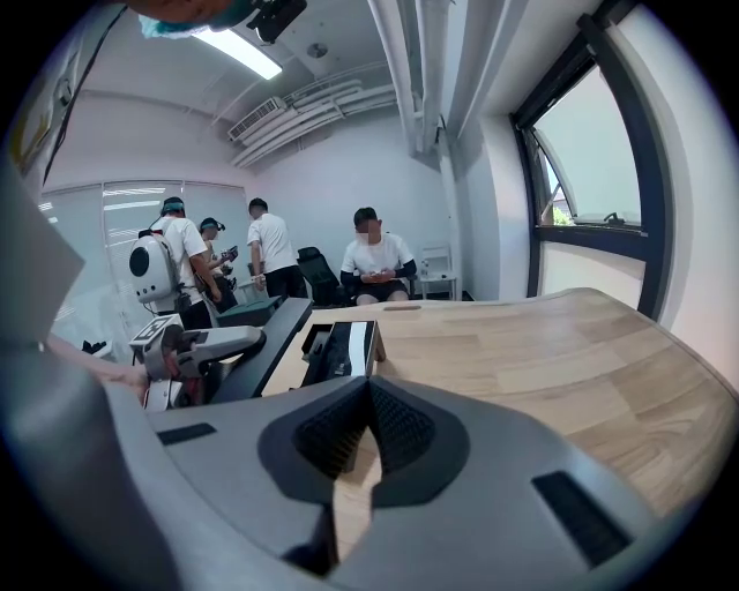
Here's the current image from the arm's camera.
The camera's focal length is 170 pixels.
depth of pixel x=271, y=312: 576 millimeters
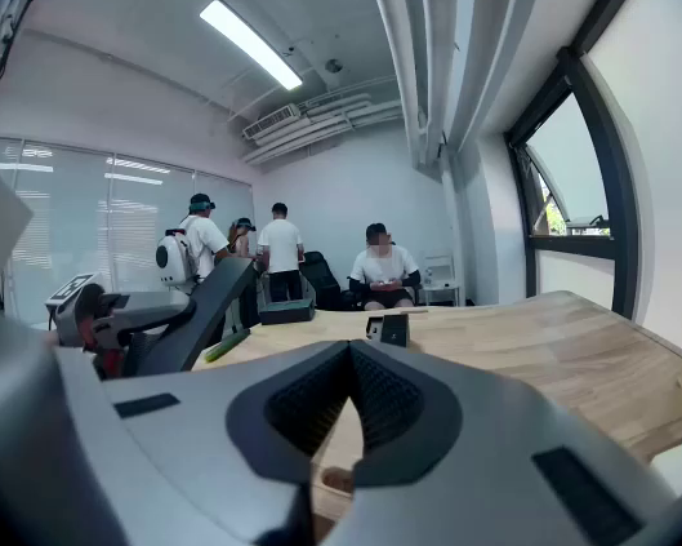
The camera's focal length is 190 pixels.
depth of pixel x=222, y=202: 2711 millimeters
